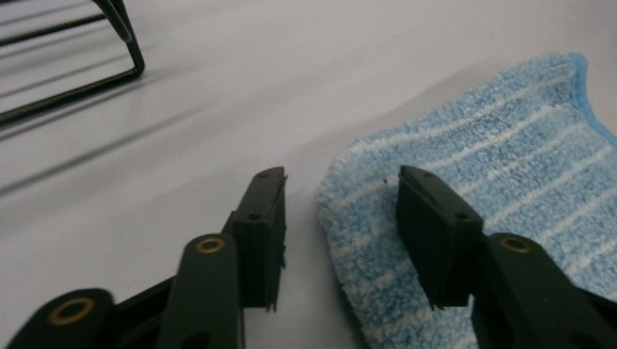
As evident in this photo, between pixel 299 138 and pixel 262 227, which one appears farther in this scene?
pixel 299 138

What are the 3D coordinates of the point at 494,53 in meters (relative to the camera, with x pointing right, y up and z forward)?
(0.109, 0.071, 0.183)

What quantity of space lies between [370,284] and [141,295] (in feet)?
0.19

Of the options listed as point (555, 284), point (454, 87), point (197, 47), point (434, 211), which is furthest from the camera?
point (454, 87)

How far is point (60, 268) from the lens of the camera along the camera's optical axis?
9.8cm

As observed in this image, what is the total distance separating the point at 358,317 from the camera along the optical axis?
9.0cm

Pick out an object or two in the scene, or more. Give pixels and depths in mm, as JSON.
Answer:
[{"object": "cloth", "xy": [496, 153], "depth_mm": 121}]

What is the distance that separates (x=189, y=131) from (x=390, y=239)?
8.6cm

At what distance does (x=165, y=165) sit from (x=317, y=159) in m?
0.06

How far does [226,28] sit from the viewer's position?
151 millimetres

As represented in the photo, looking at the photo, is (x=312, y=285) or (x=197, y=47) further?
(x=197, y=47)

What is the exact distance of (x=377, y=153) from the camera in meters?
0.10

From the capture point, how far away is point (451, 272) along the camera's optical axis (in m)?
0.07

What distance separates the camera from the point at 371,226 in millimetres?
95

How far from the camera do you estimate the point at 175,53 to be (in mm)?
140

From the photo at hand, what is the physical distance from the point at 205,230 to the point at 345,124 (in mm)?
74

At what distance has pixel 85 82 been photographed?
0.411 feet

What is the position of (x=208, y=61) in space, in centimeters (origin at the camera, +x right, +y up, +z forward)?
(-4.4, 5.1, 14.1)
